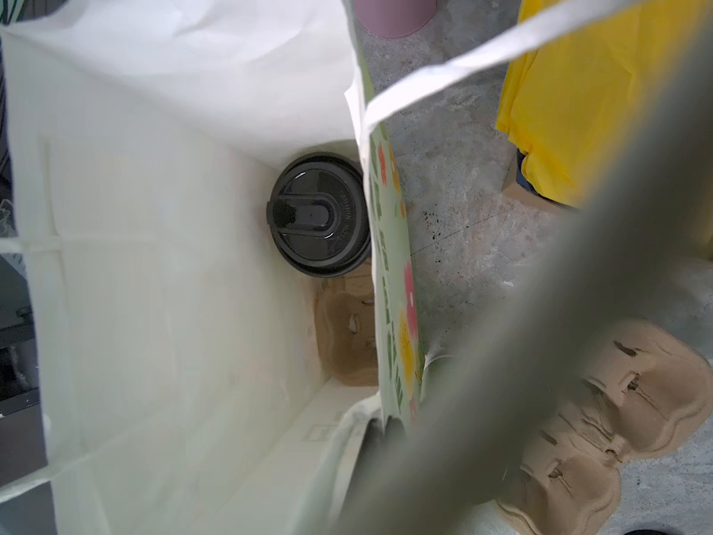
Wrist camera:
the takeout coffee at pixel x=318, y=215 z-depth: 21cm
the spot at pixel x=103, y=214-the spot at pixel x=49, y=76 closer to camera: the spot at pixel x=49, y=76
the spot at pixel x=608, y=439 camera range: 25cm
